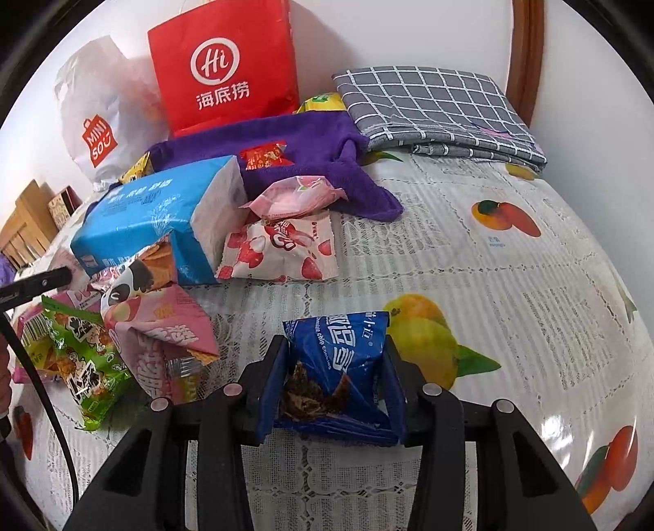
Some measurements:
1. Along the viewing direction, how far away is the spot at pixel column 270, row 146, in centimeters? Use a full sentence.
The camera sees the spot at pixel column 270, row 146 at a depth of 25.3 cm.
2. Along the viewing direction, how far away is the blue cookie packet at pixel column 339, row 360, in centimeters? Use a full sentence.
The camera sees the blue cookie packet at pixel column 339, row 360 at a depth of 9.8 cm.
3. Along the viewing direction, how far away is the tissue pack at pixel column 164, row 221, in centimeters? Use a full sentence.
The camera sees the tissue pack at pixel column 164, row 221 at a depth of 12.0 cm.
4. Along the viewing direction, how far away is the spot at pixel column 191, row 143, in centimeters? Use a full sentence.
The camera sees the spot at pixel column 191, row 143 at a depth of 33.4 cm.
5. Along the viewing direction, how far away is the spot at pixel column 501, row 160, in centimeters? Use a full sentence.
The camera sees the spot at pixel column 501, row 160 at a depth of 28.2 cm.
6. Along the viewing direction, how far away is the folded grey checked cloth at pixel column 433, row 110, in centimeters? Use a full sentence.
The camera sees the folded grey checked cloth at pixel column 433, row 110 at a depth of 30.4 cm.
